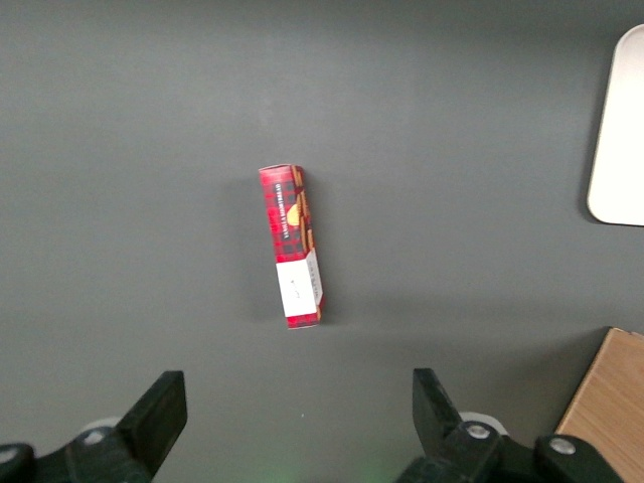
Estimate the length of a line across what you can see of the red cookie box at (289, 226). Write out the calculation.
Real size ≈ 21.3 cm
Edge pixels: (280, 165), (306, 326)
Apparent size = √((306 − 280)² + (326 − 165)²) = 163 px
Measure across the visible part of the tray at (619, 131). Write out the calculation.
Real size ≈ 24.0 cm
Edge pixels: (614, 49), (614, 223)
Apparent size = 223 − 49 = 174 px
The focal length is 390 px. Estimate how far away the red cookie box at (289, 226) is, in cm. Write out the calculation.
Depth = focal length × real size ÷ apparent size = 390 × 21.3 ÷ 163 = 51.0 cm
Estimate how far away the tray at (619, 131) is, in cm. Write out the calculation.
Depth = focal length × real size ÷ apparent size = 390 × 24.0 ÷ 174 = 53.8 cm
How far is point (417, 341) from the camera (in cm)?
61.6
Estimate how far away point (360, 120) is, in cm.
56.8
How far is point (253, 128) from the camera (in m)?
0.578
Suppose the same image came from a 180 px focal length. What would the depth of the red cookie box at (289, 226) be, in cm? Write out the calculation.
Depth = focal length × real size ÷ apparent size = 180 × 21.3 ÷ 163 = 23.5 cm
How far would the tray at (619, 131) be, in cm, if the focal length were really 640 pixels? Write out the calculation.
Depth = focal length × real size ÷ apparent size = 640 × 24.0 ÷ 174 = 88.3 cm
